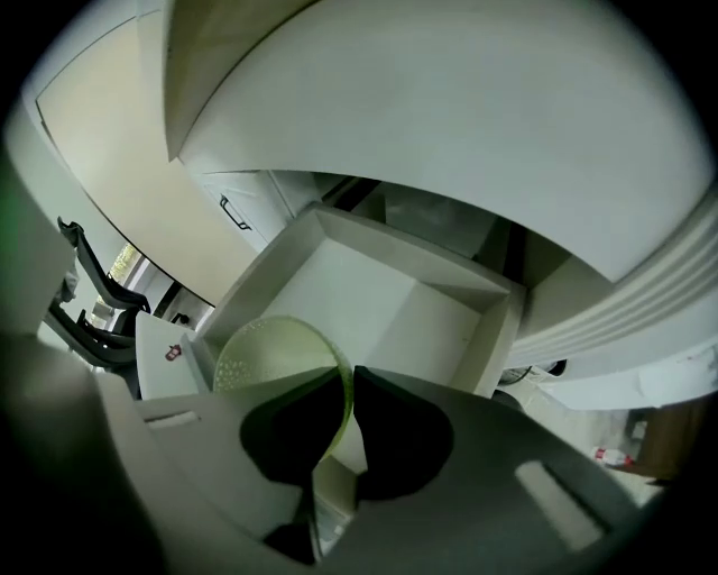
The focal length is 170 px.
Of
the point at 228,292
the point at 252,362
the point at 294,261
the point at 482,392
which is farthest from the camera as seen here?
the point at 294,261

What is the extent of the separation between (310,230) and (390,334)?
0.534 feet

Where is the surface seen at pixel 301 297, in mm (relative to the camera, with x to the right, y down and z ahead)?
(-71, 15, 209)

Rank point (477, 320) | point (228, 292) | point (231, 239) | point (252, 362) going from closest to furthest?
point (252, 362) < point (477, 320) < point (228, 292) < point (231, 239)

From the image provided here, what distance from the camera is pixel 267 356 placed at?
0.406 feet

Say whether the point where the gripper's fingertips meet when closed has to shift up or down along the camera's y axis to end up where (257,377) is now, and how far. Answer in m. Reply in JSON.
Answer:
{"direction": "down", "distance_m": 0.025}

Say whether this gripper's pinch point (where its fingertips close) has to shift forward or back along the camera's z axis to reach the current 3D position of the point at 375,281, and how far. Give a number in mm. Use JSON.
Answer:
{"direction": "forward", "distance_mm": 86}

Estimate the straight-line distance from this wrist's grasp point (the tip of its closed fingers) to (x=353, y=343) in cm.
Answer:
6.6

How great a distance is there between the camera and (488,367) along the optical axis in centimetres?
9.3

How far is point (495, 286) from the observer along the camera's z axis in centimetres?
11.3

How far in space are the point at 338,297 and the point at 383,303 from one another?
53 millimetres

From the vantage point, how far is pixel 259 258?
185mm

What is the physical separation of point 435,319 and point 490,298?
2.20 inches

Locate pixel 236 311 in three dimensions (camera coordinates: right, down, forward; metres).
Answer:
(-0.146, 0.032, 0.179)

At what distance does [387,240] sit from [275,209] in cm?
17.4

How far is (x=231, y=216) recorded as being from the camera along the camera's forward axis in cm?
37.3

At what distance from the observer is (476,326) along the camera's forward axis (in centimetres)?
14.5

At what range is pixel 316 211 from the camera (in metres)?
0.20

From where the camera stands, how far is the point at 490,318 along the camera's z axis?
0.12m

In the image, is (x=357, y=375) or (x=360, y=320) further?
(x=360, y=320)

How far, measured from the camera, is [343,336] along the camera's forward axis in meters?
0.18

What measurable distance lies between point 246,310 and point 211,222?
884mm

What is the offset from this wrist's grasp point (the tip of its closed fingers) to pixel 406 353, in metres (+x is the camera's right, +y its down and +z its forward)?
(0.055, 0.014, 0.049)

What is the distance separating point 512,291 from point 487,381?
71 mm

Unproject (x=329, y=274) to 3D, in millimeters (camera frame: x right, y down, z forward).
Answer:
(-35, -13, 211)

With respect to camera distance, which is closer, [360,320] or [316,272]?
[360,320]

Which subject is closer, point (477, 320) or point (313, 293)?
point (477, 320)
